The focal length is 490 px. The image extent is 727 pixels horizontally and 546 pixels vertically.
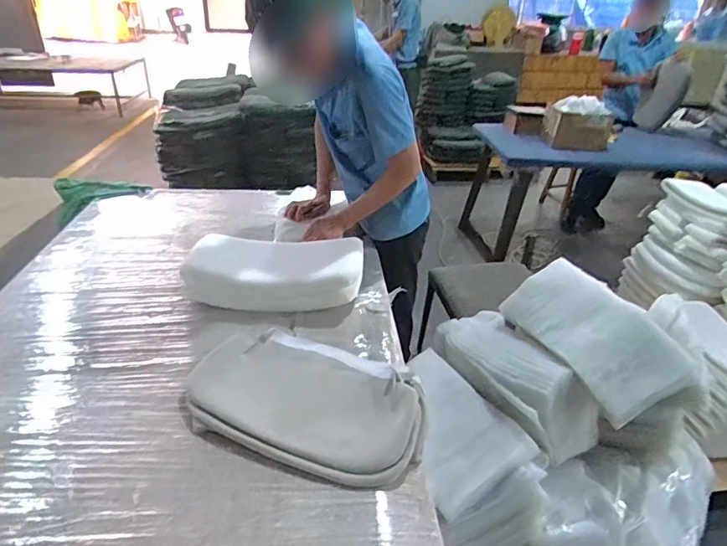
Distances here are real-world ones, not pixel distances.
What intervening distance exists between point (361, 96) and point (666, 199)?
1.512 metres

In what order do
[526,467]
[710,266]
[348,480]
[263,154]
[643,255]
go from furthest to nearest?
[263,154] > [643,255] > [710,266] > [526,467] > [348,480]

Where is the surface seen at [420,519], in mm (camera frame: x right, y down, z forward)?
(90, 393, 787)

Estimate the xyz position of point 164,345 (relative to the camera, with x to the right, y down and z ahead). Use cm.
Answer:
(-44.0, 16.0, 109.3)

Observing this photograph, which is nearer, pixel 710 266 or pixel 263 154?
pixel 710 266

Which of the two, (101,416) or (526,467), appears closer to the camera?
(101,416)

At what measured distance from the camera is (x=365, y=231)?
1535 mm

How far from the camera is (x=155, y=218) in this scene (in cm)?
169.1

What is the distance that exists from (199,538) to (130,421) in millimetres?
296

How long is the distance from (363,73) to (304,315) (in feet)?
2.008

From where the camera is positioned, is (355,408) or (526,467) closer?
(355,408)

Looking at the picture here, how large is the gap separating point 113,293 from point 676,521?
5.174 feet

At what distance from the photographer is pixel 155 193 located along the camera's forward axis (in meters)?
1.865

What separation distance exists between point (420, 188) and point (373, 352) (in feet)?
1.877

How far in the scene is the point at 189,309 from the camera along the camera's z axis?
1222mm

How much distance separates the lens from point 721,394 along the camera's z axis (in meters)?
1.547

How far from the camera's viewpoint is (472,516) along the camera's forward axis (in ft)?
3.986

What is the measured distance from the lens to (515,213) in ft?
9.004

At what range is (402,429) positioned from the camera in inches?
35.54

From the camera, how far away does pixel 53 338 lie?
3.708ft

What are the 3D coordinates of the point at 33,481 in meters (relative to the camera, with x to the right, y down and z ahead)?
(-0.540, 0.343, 0.809)

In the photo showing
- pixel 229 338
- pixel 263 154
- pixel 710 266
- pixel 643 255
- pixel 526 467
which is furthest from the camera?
pixel 263 154

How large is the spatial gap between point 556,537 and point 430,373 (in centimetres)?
52.9
